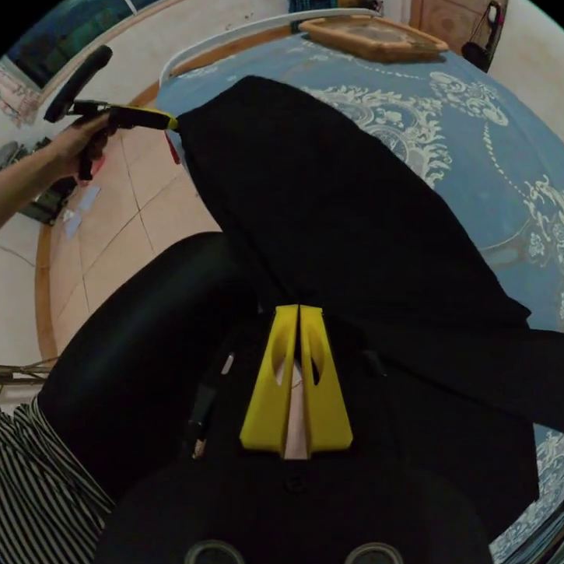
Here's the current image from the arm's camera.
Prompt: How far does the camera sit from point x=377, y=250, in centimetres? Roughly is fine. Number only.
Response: 31

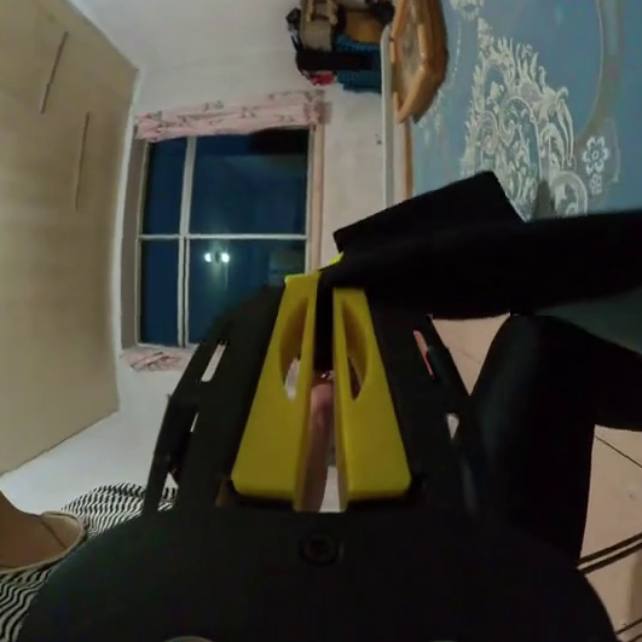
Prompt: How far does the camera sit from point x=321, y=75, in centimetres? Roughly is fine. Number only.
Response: 383

